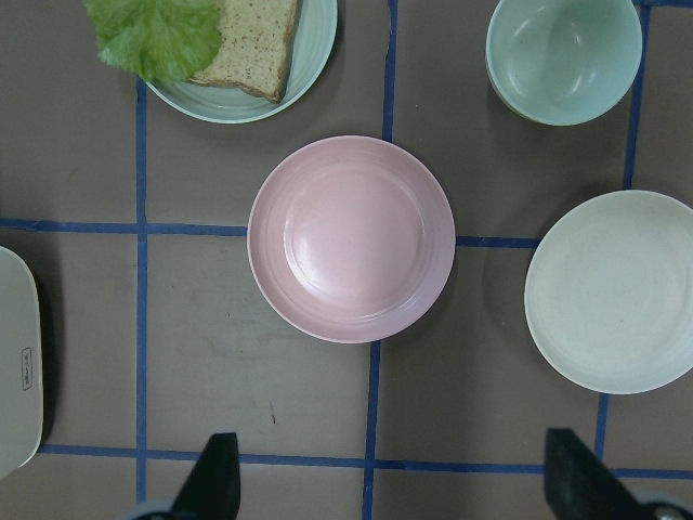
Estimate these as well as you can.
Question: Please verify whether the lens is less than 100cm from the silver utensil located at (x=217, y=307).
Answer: not in this picture

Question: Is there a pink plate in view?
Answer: yes

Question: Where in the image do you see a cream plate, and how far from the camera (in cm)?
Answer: (x=612, y=289), 50.4cm

